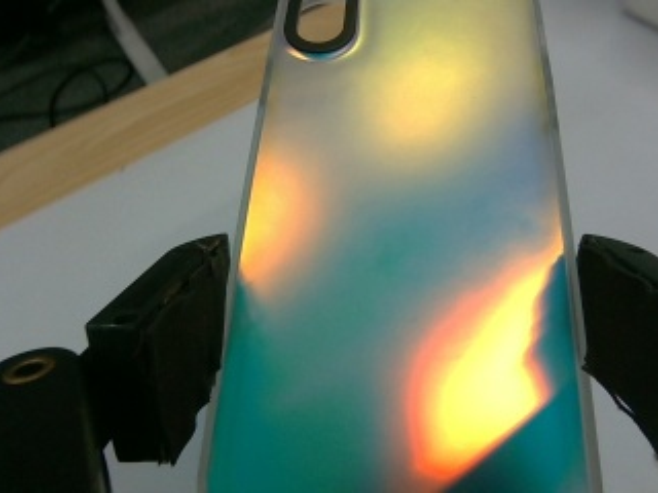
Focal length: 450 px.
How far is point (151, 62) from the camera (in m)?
1.333
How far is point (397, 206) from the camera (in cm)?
8.4
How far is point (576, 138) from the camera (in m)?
0.268
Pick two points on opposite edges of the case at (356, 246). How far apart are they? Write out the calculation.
Actual span ≈ 6.0 cm
Edge pixels: (241, 246), (570, 246)
Span in pixels = 570 − 241 = 329 px
